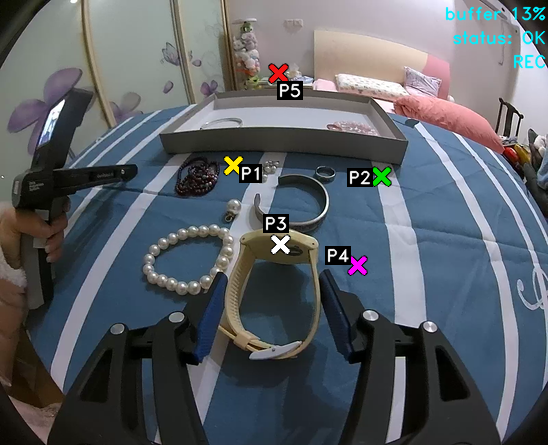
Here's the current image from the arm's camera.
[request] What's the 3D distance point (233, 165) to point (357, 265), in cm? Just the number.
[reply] 16.8
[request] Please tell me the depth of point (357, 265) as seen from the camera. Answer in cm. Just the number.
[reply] 14.0
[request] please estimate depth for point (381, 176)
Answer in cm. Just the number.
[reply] 20.6
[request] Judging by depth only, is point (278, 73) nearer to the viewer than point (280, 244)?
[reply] no
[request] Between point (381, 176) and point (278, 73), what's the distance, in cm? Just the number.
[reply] 199.1
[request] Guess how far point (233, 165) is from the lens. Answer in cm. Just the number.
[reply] 23.1
